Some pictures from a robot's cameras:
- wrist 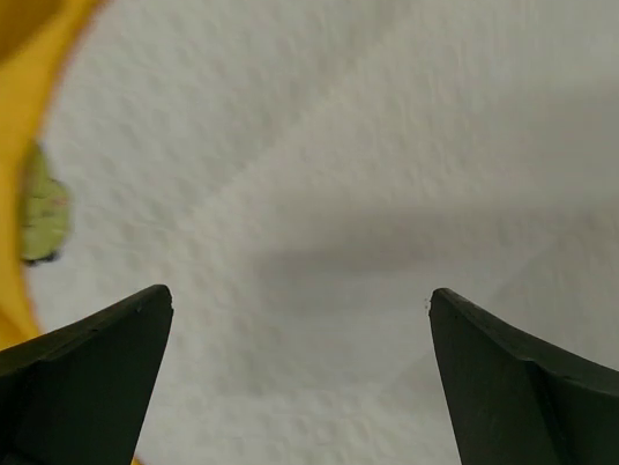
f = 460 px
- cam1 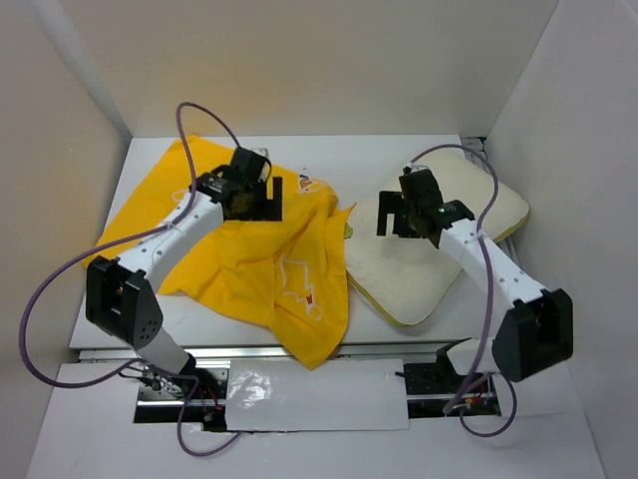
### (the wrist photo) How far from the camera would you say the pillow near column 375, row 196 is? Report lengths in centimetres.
around 19.8 cm

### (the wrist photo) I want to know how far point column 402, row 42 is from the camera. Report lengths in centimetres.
around 19.1 cm

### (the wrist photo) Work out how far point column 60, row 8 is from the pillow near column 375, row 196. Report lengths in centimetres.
around 15.9 cm

